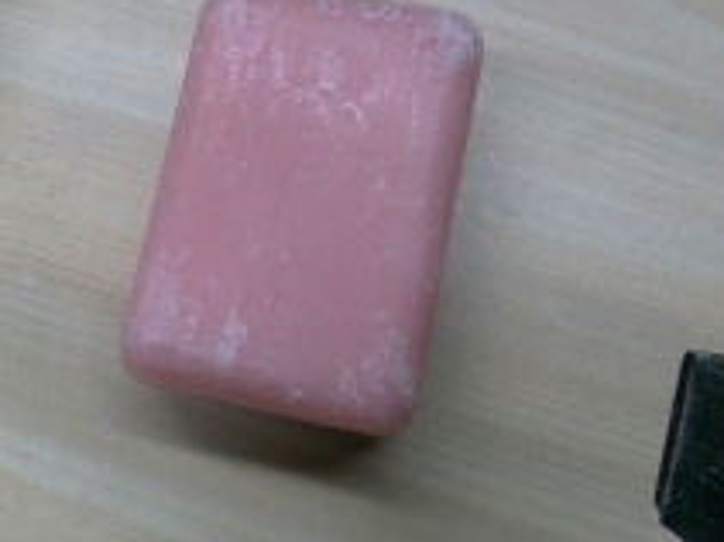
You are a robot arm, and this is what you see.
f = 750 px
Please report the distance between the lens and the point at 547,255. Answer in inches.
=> ~6.3 inches
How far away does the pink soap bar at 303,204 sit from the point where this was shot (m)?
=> ~0.128 metres
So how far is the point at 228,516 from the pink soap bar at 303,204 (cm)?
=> ~6.5 centimetres
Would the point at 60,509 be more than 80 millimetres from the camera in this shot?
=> Yep
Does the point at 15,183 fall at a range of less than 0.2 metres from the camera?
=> Yep
